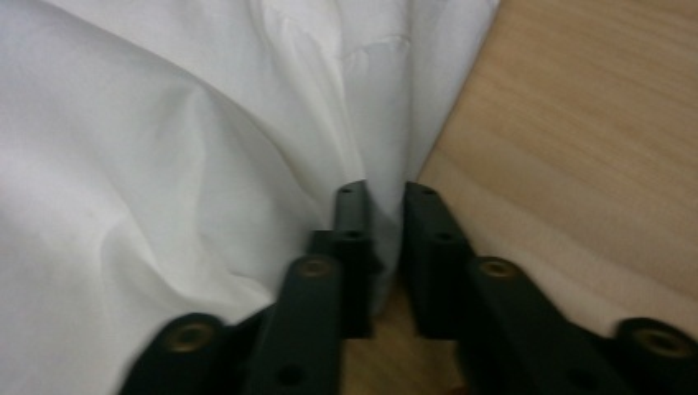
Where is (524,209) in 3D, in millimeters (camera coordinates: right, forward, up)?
(63, 128, -5)

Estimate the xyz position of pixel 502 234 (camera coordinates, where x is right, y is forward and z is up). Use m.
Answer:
(0.053, 0.121, -0.013)

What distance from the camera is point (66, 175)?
137 millimetres

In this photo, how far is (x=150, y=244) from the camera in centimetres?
11.7

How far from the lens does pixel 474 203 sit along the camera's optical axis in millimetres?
128

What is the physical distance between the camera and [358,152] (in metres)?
0.12

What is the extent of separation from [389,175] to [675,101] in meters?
0.11

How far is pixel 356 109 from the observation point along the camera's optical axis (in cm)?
11.4

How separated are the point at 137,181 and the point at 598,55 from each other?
0.574ft

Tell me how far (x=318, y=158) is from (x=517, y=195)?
73mm

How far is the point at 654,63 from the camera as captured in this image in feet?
0.43

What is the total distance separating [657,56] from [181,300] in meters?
0.18

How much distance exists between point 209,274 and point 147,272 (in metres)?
0.03

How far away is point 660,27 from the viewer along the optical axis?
13.4cm

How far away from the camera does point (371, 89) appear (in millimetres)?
109

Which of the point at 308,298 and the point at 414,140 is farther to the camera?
the point at 414,140

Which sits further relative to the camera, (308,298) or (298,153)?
(298,153)

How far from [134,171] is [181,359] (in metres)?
0.10

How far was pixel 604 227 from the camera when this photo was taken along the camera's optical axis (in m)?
0.12

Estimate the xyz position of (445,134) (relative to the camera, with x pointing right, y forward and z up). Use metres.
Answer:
(0.034, 0.124, 0.022)

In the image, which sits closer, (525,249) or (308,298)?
(308,298)
